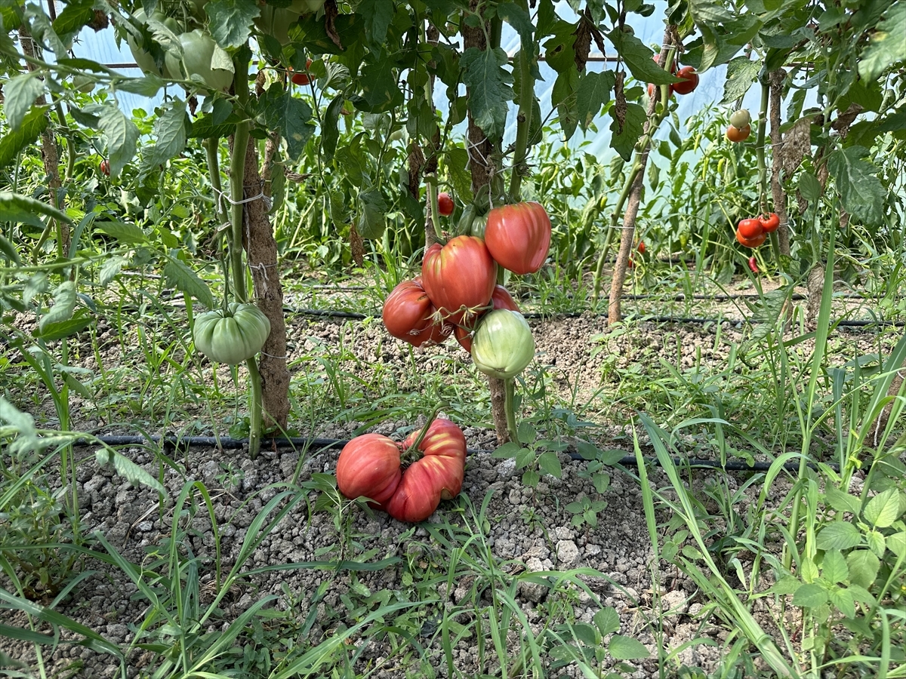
distance from the red tomato located at (430,472) to the black drip irrigation hose located at (339,445):
7.2 in
distance camera to the red tomato located at (430,472):
35.9 in
closer: the green unripe tomato located at (231,333) or the black drip irrigation hose located at (339,445):
The green unripe tomato
depth reading for the ribbed beefsteak tomato located at (409,484):
35.7 in
lens-to-broad green leaf located at (488,89) distance:
30.1 in
spatial distance point (480,287) to the broad green leaf located at (488,89):
7.1 in
